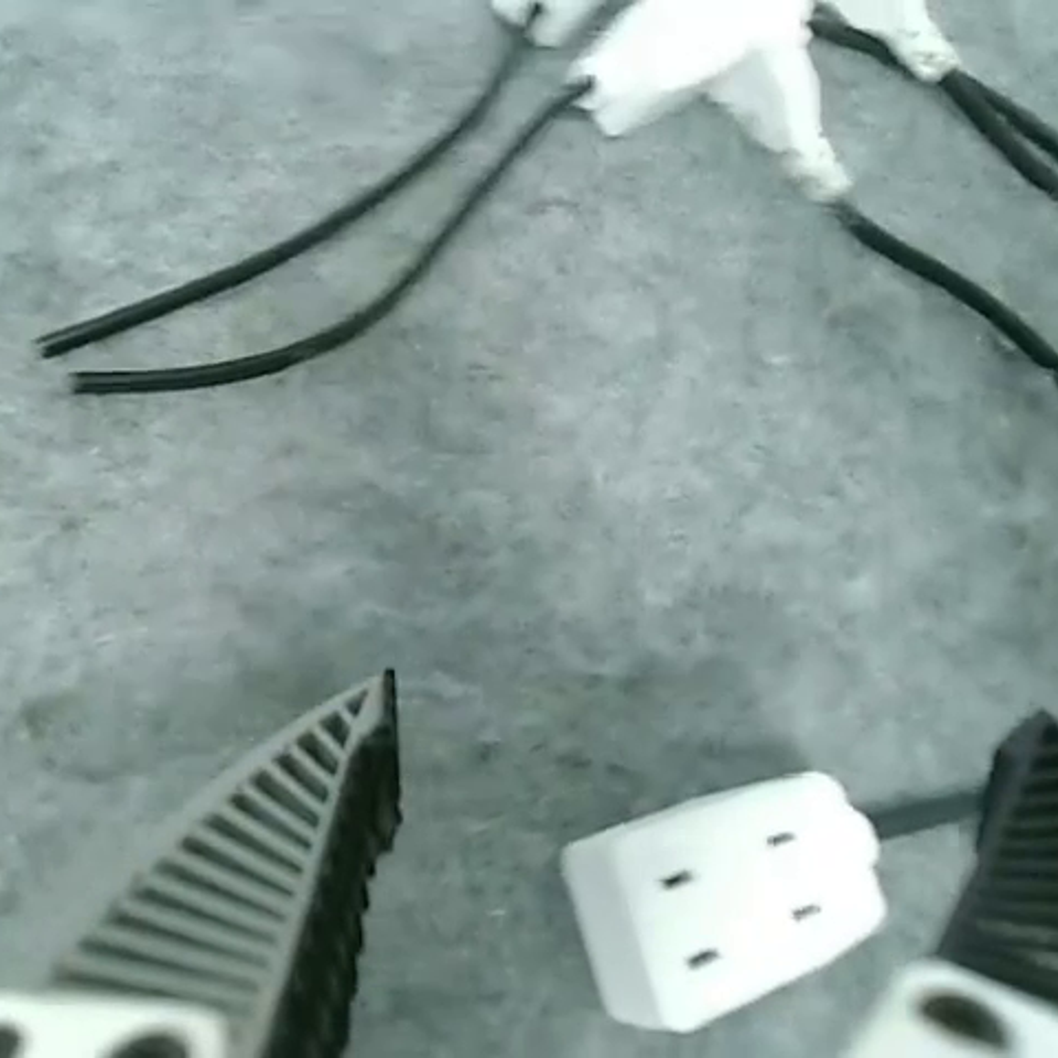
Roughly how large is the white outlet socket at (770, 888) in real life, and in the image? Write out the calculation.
Physical size ≈ 5.3 cm
Edge pixels: (587, 951), (879, 851)
Size in the image = √((879 - 587)² + (951 - 851)²) = 309 px
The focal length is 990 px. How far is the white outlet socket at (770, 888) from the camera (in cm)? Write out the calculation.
Depth = focal length · physical size / size in the image = 990 · 5.3 / 309 = 17.0 cm
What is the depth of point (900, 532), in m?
0.220
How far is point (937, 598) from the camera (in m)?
0.217
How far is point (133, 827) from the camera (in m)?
0.157
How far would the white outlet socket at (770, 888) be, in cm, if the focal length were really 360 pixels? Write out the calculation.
Depth = focal length · physical size / size in the image = 360 · 5.3 / 309 = 6.2 cm
